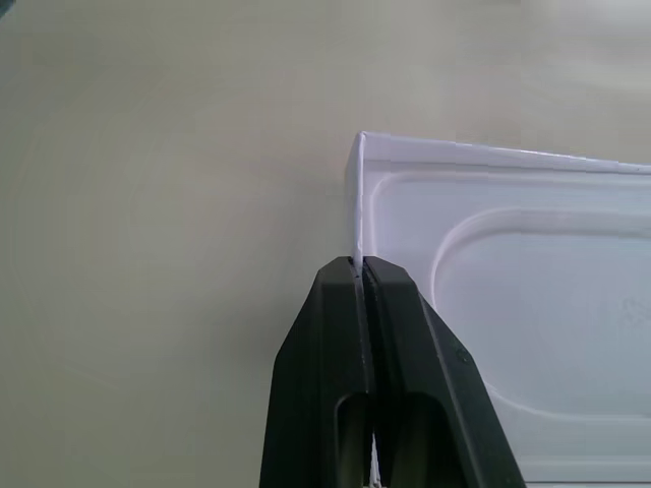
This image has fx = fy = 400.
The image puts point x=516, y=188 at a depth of 5.0 in.
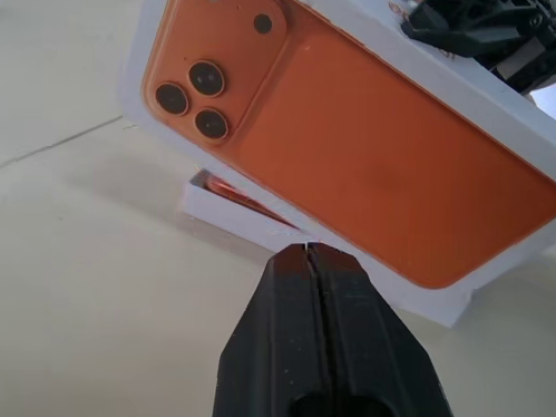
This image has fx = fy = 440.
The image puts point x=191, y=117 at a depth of 8.2 in.
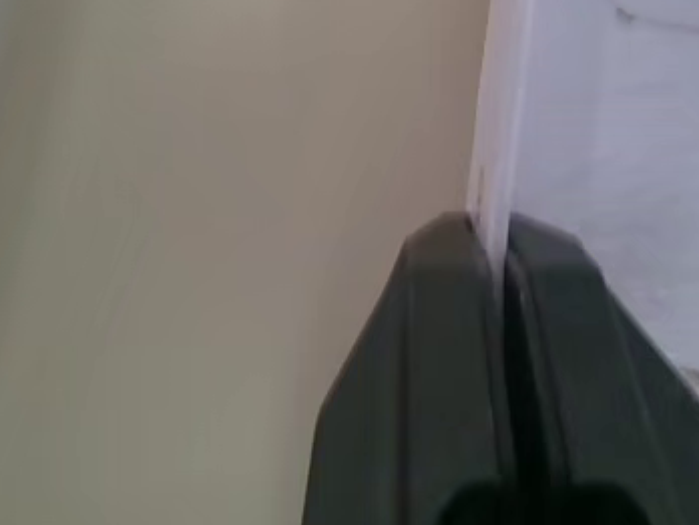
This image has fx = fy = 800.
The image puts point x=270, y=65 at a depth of 4.7 in.
